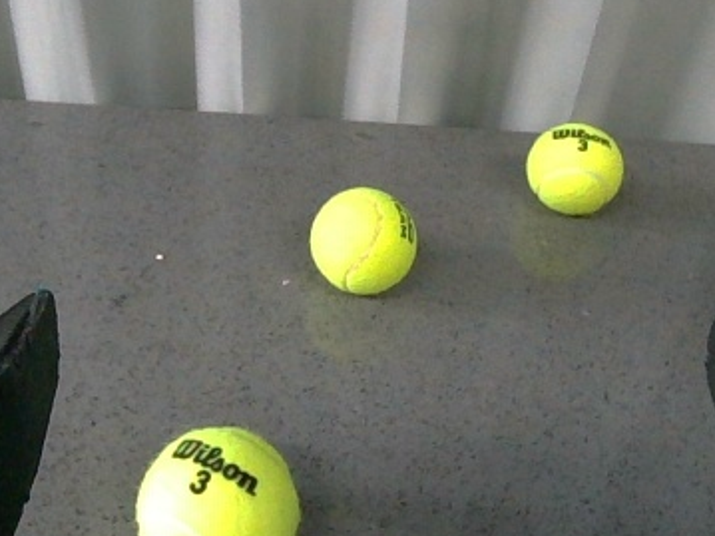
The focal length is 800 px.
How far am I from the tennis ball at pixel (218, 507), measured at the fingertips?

The tennis ball at pixel (218, 507) is located 243 millimetres from the end effector's fingertips.

